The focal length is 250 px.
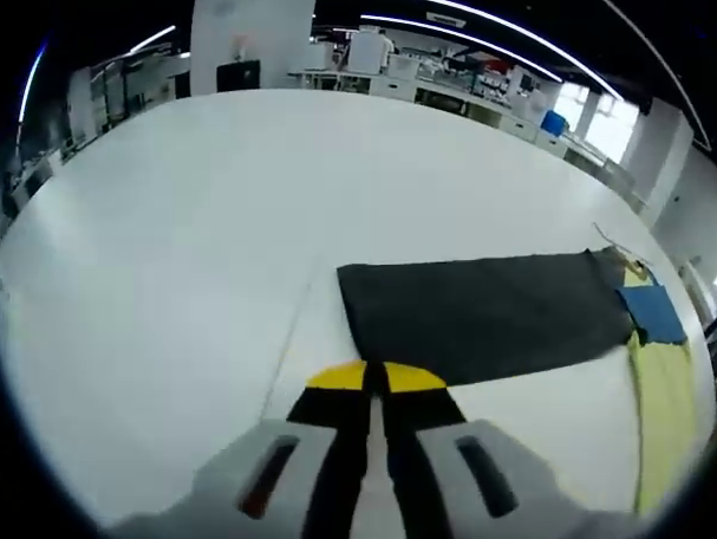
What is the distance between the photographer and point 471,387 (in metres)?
0.126

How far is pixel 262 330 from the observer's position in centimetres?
14.0

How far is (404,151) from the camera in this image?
352 millimetres

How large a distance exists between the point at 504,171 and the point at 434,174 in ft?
0.608

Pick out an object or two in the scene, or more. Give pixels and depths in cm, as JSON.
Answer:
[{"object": "long dark grey sleeve", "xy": [486, 316], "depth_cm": 15.9}, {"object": "wide white table", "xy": [161, 253], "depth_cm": 16.6}]

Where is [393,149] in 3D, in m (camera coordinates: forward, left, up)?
(0.352, -0.053, 0.185)

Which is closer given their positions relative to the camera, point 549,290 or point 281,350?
point 281,350

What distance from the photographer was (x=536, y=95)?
1.458 m

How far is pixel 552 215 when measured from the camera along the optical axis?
0.956 feet

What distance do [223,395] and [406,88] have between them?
2.231 meters

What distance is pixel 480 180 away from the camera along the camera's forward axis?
32.2 cm

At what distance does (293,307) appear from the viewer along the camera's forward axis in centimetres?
15.3

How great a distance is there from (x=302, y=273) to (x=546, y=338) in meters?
0.191

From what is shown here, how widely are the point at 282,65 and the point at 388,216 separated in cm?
245.2

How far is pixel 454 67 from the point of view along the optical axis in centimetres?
402.2

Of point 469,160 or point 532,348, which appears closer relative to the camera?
point 532,348

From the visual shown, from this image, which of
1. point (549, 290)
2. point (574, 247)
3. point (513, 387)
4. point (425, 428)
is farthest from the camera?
point (574, 247)

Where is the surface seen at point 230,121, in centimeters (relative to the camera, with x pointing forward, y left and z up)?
(42.4, 28.6, 31.9)
